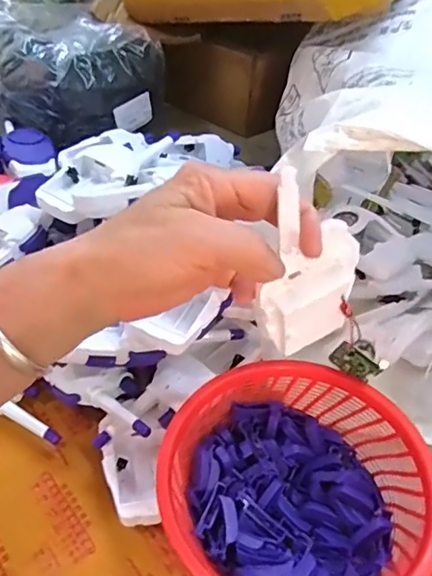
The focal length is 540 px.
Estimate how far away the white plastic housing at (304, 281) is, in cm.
31.2
